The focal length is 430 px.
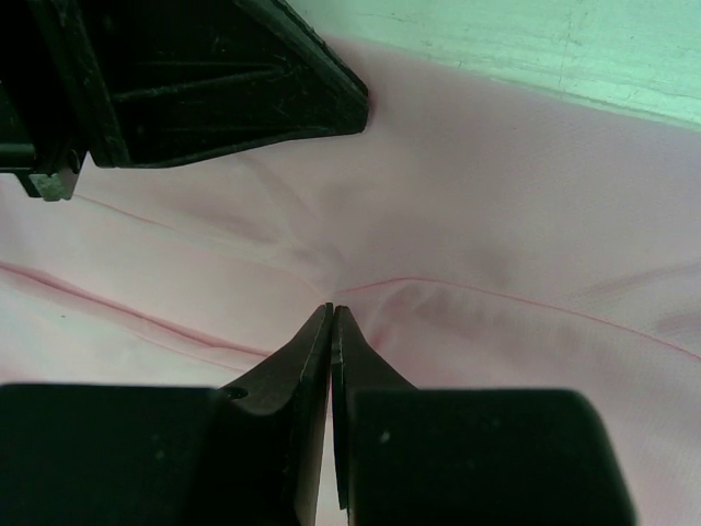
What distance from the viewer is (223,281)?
0.663 ft

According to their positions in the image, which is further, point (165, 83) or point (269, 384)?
point (165, 83)

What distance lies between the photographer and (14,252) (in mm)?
240

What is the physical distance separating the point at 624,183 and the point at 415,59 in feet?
0.27

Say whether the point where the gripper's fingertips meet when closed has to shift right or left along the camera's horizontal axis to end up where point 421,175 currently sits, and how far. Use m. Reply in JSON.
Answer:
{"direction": "right", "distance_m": 0.033}

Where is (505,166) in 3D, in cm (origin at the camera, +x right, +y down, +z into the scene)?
(5.5, -3.6, 15.1)

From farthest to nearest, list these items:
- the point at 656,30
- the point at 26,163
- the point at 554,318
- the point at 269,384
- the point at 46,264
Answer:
the point at 46,264 > the point at 554,318 > the point at 656,30 > the point at 26,163 > the point at 269,384

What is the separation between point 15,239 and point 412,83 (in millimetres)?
230

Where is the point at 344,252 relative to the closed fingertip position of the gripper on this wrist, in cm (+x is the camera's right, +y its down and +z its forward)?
(0.4, -2.4, 2.9)

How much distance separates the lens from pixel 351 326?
12.5 centimetres

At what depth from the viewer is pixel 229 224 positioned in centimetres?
19.1

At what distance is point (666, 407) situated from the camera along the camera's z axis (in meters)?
0.16

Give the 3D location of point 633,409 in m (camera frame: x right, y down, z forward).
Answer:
(0.108, 0.053, 0.162)

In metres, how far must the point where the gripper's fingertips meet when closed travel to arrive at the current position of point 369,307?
0.04

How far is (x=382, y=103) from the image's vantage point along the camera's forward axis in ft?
0.52

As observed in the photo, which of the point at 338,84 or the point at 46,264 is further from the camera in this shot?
the point at 46,264

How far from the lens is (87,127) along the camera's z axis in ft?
0.39

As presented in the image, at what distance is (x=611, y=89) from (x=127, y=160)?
5.98 inches

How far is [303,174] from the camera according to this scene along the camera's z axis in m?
0.17

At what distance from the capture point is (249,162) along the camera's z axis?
0.591ft

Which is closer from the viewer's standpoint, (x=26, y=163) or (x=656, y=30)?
(x=26, y=163)

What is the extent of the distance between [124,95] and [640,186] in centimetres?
16.1

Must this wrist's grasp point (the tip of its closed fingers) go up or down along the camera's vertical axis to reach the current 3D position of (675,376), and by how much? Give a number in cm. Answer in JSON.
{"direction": "down", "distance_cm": 2.2}

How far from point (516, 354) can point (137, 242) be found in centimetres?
18.2

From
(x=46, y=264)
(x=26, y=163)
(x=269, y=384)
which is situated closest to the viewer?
(x=269, y=384)

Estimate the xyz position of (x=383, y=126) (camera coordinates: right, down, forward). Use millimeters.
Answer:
(12, -53, 159)

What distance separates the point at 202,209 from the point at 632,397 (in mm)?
192
